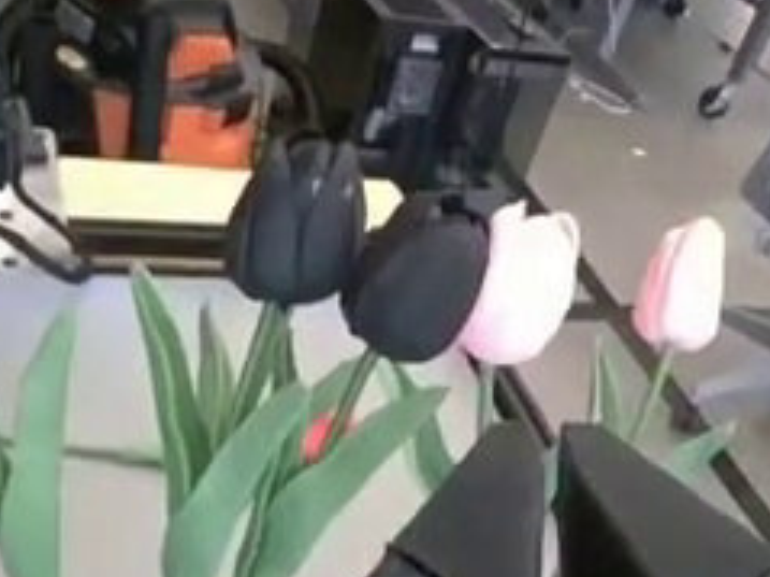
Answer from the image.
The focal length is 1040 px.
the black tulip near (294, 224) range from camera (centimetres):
26.1
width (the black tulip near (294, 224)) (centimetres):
3.4
